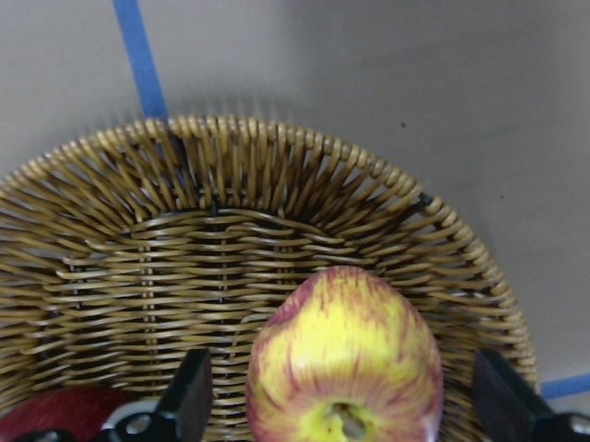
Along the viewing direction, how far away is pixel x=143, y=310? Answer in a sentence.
Pixel x=143, y=310 has a depth from the camera of 7.4 in.
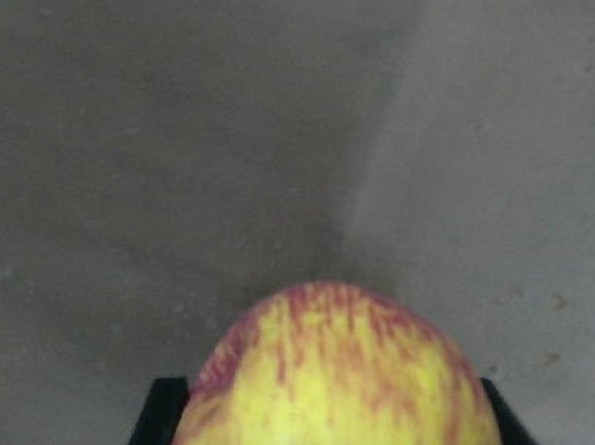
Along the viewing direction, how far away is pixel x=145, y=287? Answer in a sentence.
Pixel x=145, y=287 has a depth from the camera of 6.3 in.
